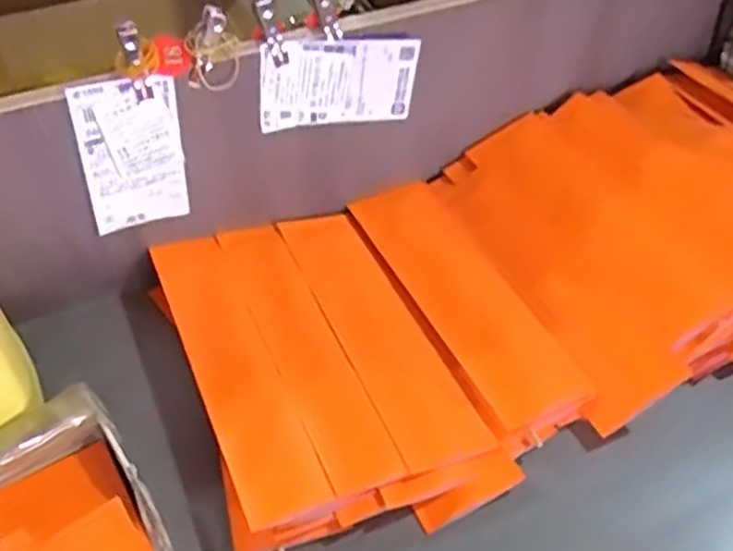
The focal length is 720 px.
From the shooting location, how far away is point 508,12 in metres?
0.624

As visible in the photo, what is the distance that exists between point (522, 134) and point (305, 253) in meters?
0.246

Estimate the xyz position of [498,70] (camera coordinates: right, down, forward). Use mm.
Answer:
(122, -189, 666)

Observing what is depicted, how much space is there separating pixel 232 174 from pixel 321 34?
13.8 centimetres

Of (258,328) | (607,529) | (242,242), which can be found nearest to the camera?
(607,529)

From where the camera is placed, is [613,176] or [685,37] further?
[685,37]

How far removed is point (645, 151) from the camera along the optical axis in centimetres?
66.1

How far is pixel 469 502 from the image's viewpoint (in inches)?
19.60

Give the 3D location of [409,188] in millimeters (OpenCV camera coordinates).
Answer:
(41, -84, 692)

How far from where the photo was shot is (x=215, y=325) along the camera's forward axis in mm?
568

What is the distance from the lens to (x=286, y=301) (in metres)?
0.590

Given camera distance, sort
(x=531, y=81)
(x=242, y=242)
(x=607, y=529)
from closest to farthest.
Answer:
(x=607, y=529)
(x=242, y=242)
(x=531, y=81)

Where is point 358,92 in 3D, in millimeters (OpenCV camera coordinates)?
(-7, -152, 602)

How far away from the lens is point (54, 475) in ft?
1.637

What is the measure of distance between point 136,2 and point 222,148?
1.304 ft

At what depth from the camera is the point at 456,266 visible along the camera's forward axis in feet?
2.097

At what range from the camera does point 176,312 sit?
578 mm

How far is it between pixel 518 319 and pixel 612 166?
6.92 inches

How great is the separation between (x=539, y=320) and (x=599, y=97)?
0.263m

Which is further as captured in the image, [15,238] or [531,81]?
[531,81]

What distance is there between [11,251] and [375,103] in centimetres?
32.2

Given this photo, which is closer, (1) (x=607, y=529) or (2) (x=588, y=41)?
(1) (x=607, y=529)

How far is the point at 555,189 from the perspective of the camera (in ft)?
2.160
